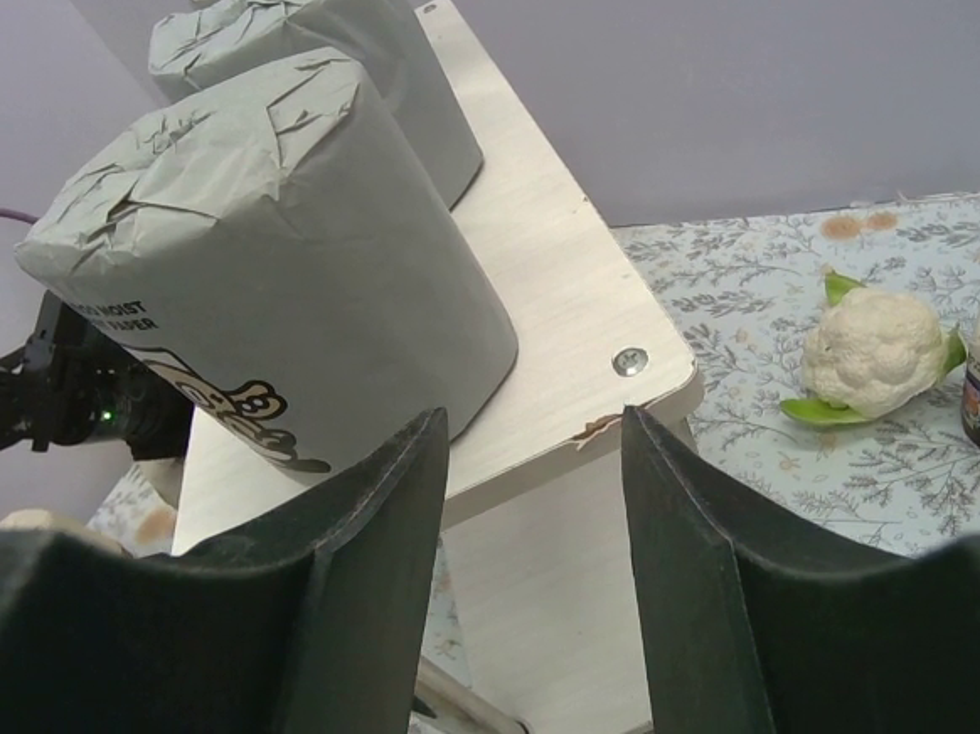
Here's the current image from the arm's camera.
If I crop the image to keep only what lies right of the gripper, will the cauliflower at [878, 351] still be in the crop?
Yes.
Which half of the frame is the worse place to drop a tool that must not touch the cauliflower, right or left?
Right.
